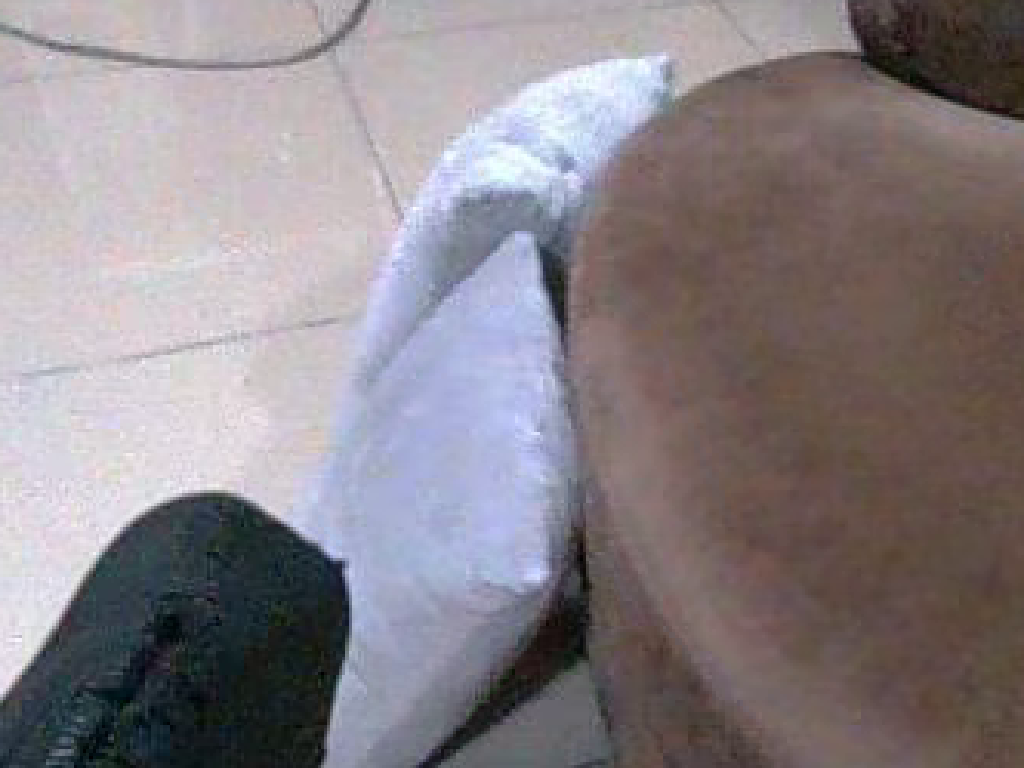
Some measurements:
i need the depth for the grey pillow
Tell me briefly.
70.6 cm or so.

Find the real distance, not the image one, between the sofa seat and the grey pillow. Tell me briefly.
Roughly 31.0 cm.

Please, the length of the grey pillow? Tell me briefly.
I'd guess 32.3 cm.

